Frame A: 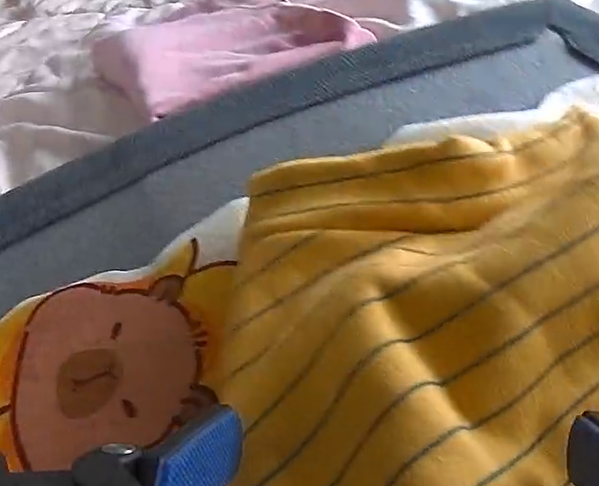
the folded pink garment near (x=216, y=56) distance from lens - 45.8 cm
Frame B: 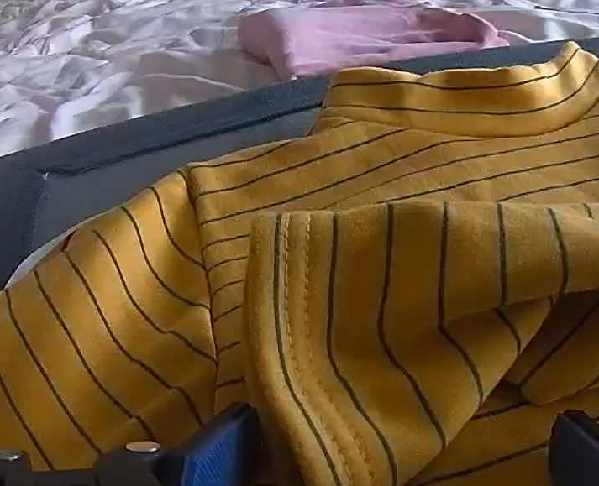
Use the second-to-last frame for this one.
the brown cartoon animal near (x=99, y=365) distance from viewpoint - 23.7 cm
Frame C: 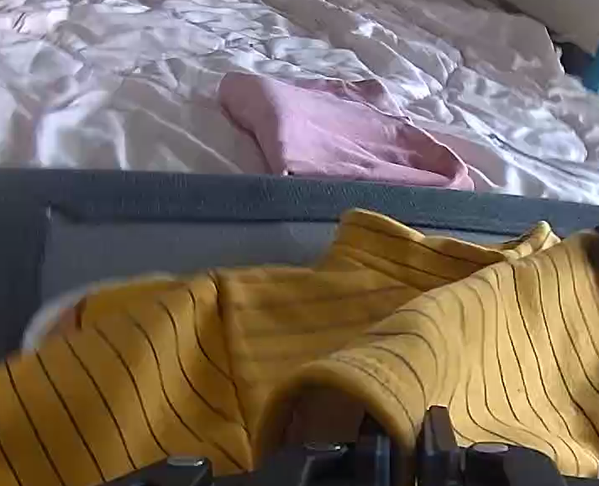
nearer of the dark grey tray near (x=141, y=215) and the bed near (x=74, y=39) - the dark grey tray
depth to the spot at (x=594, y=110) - 91.7 cm
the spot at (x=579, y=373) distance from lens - 26.9 cm
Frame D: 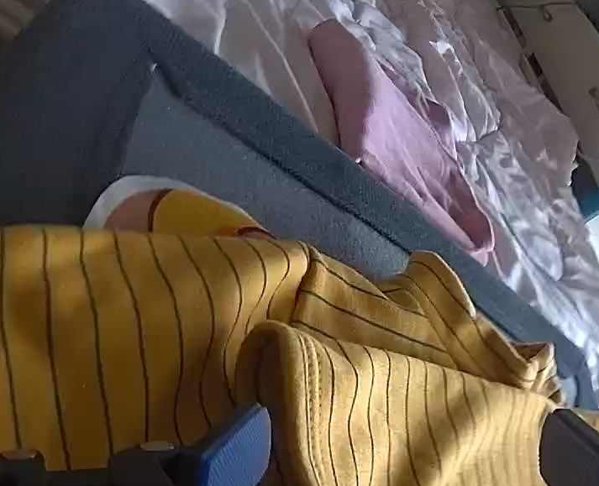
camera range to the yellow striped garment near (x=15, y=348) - 16.7 cm
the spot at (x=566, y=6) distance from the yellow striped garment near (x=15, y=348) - 190.9 cm
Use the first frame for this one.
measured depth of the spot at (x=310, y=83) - 37.7 cm
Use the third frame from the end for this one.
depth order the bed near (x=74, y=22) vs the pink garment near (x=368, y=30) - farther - the bed
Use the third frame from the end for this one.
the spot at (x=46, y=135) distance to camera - 48.0 cm
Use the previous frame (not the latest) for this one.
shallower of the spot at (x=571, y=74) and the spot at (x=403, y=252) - the spot at (x=403, y=252)
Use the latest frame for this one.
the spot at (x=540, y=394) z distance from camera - 35.2 cm
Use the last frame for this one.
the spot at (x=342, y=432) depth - 22.0 cm
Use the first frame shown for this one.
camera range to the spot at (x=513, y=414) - 16.4 cm
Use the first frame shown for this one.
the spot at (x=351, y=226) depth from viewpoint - 23.0 cm
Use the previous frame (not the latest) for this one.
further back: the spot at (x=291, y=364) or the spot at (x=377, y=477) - the spot at (x=291, y=364)
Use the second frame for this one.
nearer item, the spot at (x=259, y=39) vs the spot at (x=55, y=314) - the spot at (x=55, y=314)
